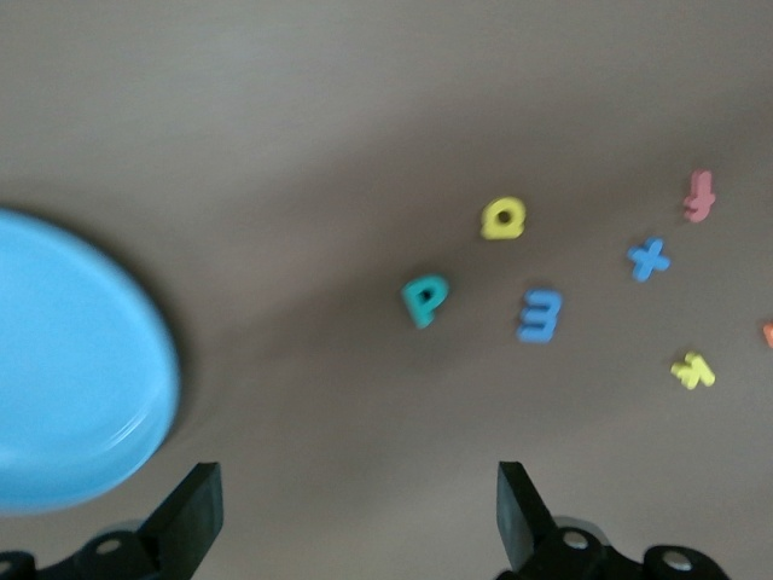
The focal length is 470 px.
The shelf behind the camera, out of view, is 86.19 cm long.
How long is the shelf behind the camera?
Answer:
The shelf is 86.19 cm long.
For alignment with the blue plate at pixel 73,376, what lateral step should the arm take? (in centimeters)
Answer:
left 19.3 centimetres
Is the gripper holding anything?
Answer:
No, the gripper's jaws are open and not holding anything.
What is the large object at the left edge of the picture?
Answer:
It is a round plate, partly cut off by the edge of the picture.
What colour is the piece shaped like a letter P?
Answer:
The P-shaped piece is teal.
